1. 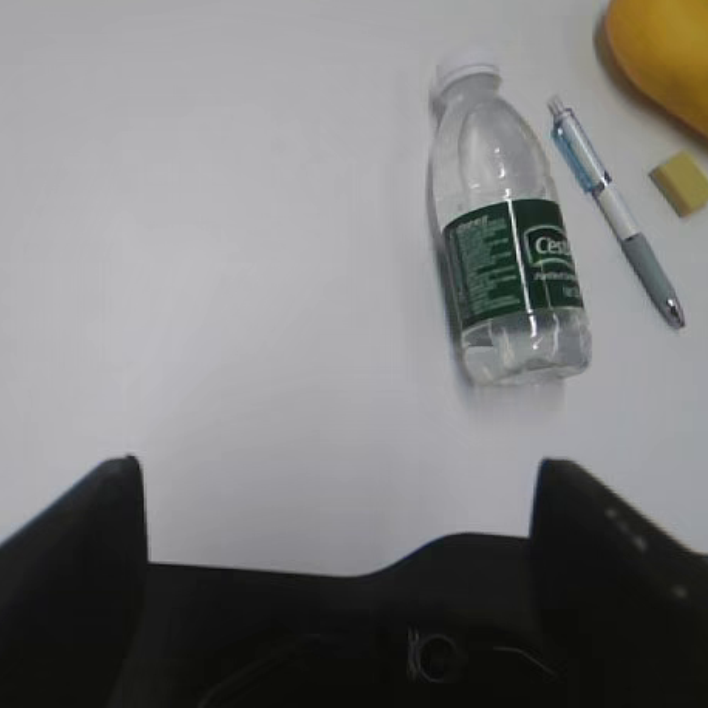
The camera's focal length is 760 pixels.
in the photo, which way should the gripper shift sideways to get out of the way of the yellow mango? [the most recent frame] Left.
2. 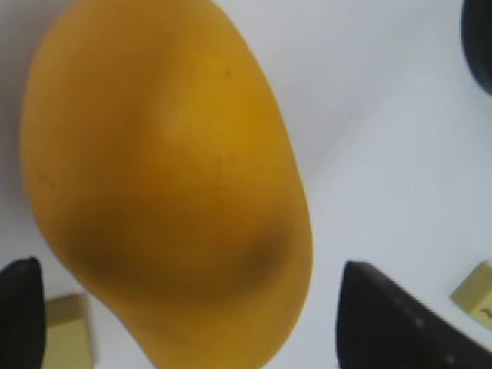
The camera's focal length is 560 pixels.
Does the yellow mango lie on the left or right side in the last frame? Left.
